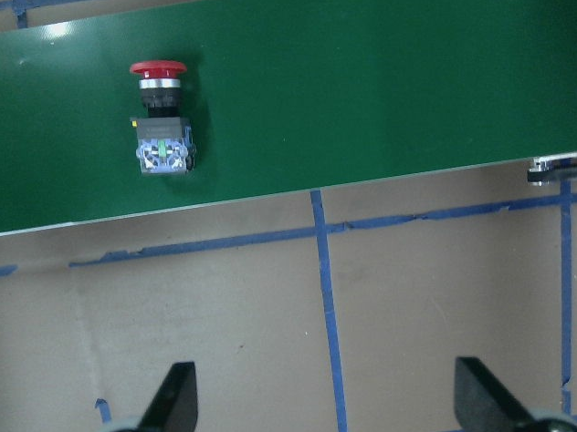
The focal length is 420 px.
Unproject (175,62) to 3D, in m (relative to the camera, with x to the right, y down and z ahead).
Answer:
(-0.083, -0.113, 0.310)

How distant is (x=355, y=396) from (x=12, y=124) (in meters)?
0.40

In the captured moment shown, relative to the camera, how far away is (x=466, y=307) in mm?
420

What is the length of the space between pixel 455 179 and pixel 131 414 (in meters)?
0.41

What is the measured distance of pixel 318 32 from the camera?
1.012ft

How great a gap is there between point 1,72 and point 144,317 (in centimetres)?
24.6

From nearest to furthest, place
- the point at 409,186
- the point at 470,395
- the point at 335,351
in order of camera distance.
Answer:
the point at 470,395 → the point at 409,186 → the point at 335,351

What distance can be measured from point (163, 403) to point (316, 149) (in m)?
0.24

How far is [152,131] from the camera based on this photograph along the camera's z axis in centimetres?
31.1

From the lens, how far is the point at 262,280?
1.368 ft

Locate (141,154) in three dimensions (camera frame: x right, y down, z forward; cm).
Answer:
(-10.9, -4.5, 31.2)

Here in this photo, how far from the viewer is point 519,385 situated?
435 mm

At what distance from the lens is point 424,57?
31.1 cm

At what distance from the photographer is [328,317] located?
423mm

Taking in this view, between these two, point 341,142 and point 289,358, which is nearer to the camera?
point 341,142

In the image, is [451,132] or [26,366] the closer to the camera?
[451,132]

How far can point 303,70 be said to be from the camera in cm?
31.4

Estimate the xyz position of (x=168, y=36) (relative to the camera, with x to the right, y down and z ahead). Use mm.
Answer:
(-88, -132, 311)

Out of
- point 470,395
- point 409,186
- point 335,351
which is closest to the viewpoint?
point 470,395

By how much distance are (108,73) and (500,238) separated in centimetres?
37.6

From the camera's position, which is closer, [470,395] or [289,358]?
[470,395]

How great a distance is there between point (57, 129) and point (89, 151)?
0.092ft

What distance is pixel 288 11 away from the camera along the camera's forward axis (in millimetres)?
306
